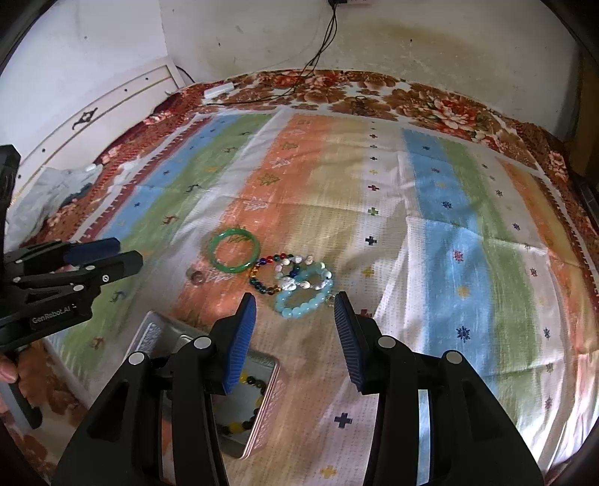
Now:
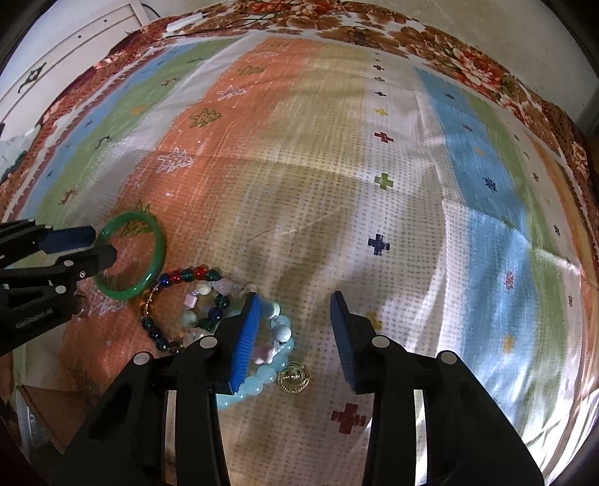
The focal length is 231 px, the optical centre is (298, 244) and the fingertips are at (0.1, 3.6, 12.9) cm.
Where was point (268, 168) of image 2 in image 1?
[312, 208]
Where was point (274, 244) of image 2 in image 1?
[320, 242]
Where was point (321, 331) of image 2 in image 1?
[345, 276]
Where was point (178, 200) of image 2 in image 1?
[263, 224]
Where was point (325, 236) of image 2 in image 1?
[344, 237]
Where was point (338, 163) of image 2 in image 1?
[348, 205]
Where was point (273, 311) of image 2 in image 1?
[322, 266]
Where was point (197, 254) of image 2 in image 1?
[280, 249]
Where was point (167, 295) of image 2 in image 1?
[264, 268]
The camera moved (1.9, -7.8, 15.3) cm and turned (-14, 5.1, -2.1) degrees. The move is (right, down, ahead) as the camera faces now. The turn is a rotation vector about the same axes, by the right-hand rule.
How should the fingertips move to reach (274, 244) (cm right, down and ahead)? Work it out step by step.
Match in image 1: (320, 242)
Lens distortion: small
Without the rotation = (320, 242) rotated by (14, -5.1, 2.1) degrees = (301, 185)
Shift in y = 185 − 244 = -59 px
Pixels from centre = 185 − 244 = -59 px
Depth = (focal length × move down − pixels from centre × move ahead) / shift = (231 × (-7.8) − (-59) × 15.3) / (-59) = (-1801.8 − (-902.7)) / (-59) = -899.1 / (-59) = 15.2 cm
Right of the camera = (x − centre x) × depth / focal length = (274 − 298) × 15.2 / 231 = -1.6 cm
Down from the camera = (y − centre y) × depth / focal length = (244 − 244) × 15.2 / 231 = 0.0 cm
From the fingertips = (right, down, depth) − fingertips = (-1.6, 0.0, 15.2) − (0.1, 3.6, 12.9) = (-1.7, -3.6, 2.3) cm
Between the fingers? no
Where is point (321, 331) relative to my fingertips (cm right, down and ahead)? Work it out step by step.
Match in image 1: (345, 276)
Lens distortion: small
Without the rotation = (345, 276) rotated by (14, -5.1, 2.1) degrees = (324, 220)
Shift in y = 220 − 331 = -111 px
Pixels from centre = 220 − 244 = -24 px
Depth = (focal length × move down − pixels from centre × move ahead) / shift = (231 × (-7.8) − (-24) × 15.3) / (-111) = (-1801.8 − (-367.2)) / (-111) = -1434.6 / (-111) = 12.9 cm
Right of the camera ≈ 1.3 cm
Down from the camera ≈ 5.1 cm
From the fingertips = (right, down, depth) − fingertips = (1.3, 5.1, 12.9) − (0.1, 3.6, 12.9) = (1.2, 1.5, 0.0) cm
Between the fingers? maybe
